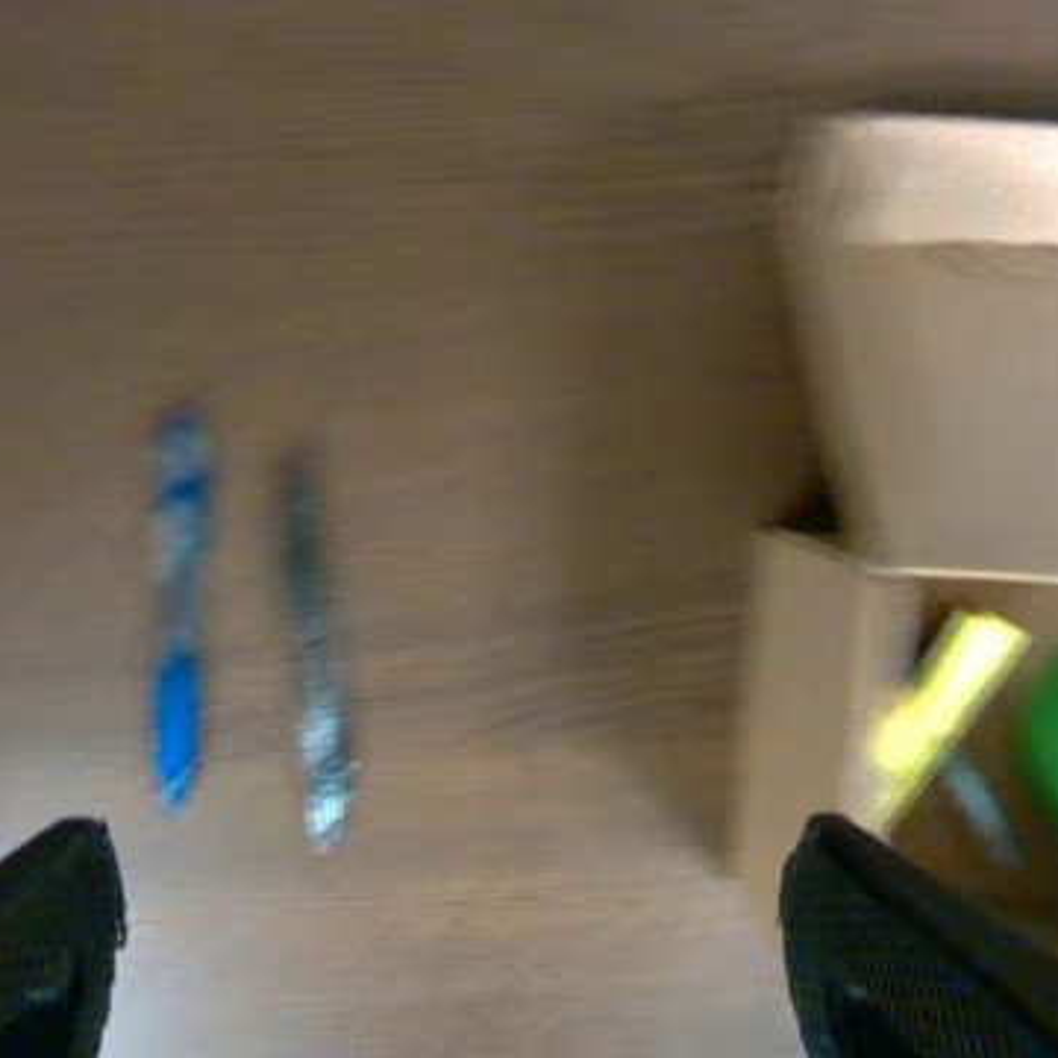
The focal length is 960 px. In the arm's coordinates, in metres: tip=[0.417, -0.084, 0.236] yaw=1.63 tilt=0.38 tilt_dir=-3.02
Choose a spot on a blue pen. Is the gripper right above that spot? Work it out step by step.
Blue pen: pixel (183, 454)
Spot straight below the gripper: (485, 572)
Error right in the picture ~ -0.108 m
Error up in the picture ~ 0.041 m
Picture right, in the arm's axes = (cos(yaw), sin(yaw)) = (cos(1.63), sin(1.63)) = (-0.059, 0.998)
Picture up, in the arm's axes = (-sin(yaw), cos(yaw)) = (-0.998, -0.059)
Move = error right * picture right + error up * picture up = -0.108 * (-0.059, 0.998) + 0.041 * (-0.998, -0.059) = (-0.035, -0.110) m
New position = tip + move = (0.417, -0.084) + (-0.035, -0.110) = (0.382, -0.194) m
Length of the move = sqrt((-0.035)**2 + (-0.110)**2) = 0.115 m
Lined up (within 0.02 m)? 0.115 >= 0.02, so no
